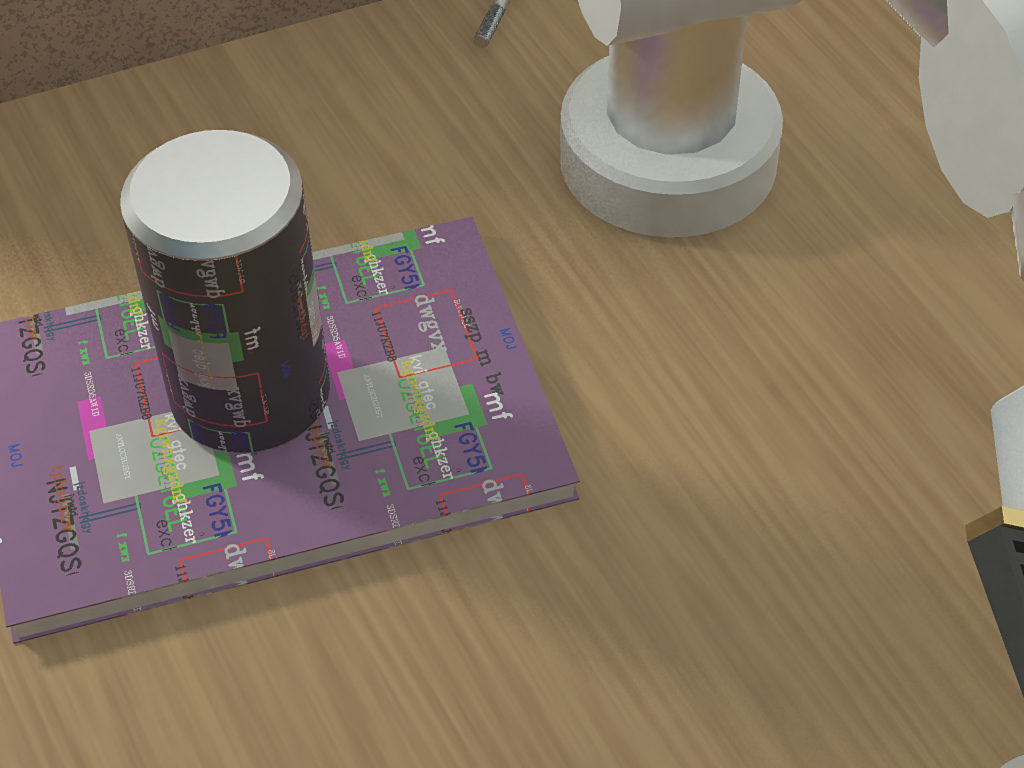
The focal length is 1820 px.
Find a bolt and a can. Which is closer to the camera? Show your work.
Bolt: at (490, 22), depth ≈ 90.8 cm
Can: at (229, 288), depth ≈ 65.5 cm
Comparison: 65.5 < 90.8
Closer: can
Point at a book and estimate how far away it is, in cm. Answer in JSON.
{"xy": [340, 490], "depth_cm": 72.2}
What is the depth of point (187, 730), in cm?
67.0
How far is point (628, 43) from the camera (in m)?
0.775
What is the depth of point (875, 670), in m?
0.682
